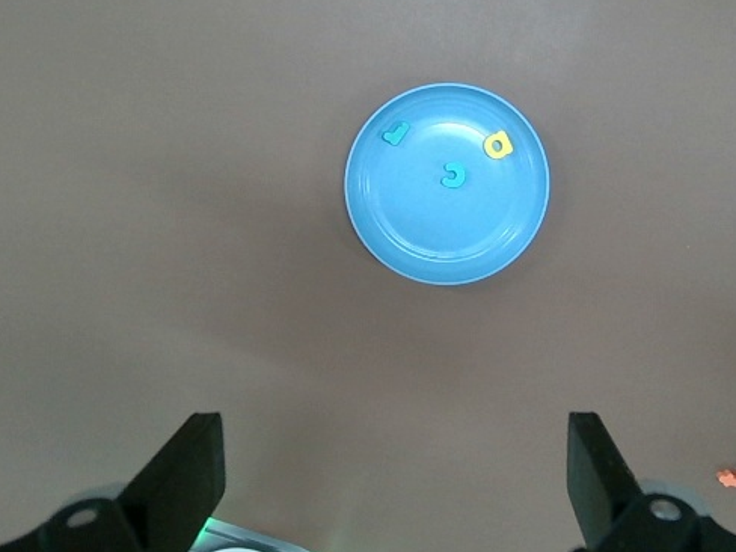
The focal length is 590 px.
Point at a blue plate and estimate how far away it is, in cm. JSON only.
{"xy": [448, 175], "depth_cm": 58.3}
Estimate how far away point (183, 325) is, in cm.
60.9
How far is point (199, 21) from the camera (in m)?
0.552
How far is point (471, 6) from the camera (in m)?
0.557
